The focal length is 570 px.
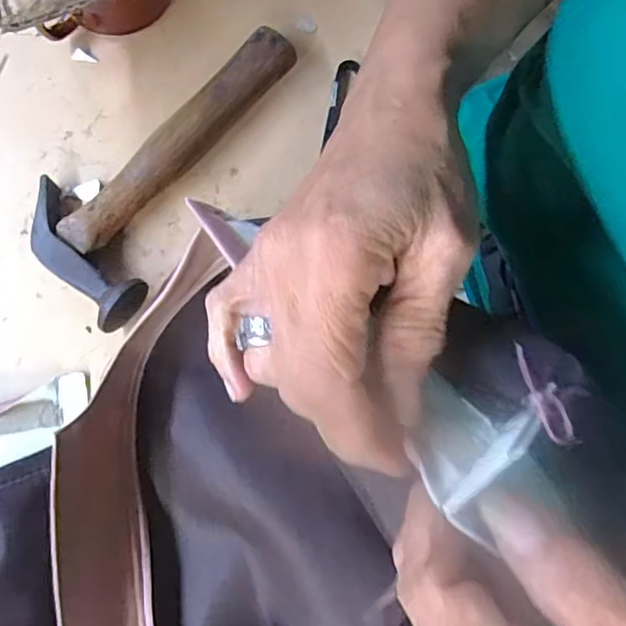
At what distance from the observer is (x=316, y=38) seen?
36.2 centimetres

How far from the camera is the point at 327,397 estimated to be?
15.3 centimetres

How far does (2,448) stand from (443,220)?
9.88 inches

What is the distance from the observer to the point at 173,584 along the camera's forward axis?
31.1 centimetres

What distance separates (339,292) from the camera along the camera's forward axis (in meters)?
0.151

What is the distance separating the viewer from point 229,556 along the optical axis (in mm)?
310

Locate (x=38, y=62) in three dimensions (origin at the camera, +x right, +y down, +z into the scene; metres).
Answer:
(-0.182, -0.166, 0.336)

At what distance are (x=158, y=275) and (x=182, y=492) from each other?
11.7cm

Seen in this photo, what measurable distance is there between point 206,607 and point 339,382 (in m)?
0.206

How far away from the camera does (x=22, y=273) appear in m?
0.323

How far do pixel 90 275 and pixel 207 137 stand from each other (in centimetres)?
10.5

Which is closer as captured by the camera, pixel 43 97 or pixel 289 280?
pixel 289 280

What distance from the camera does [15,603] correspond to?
27.7 centimetres

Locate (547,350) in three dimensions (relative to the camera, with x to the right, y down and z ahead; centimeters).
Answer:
(7.2, 0.8, 19.4)

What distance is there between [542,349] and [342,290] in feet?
0.260

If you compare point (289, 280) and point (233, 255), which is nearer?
point (289, 280)

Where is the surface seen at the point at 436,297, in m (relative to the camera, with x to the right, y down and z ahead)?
(0.033, -0.007, 0.166)

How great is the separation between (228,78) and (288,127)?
1.97 inches

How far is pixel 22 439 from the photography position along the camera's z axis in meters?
0.298

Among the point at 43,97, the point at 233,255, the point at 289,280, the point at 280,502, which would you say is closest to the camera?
the point at 289,280

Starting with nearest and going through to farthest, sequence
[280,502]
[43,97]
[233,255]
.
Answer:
1. [233,255]
2. [280,502]
3. [43,97]

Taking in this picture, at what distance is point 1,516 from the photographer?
28.1 centimetres
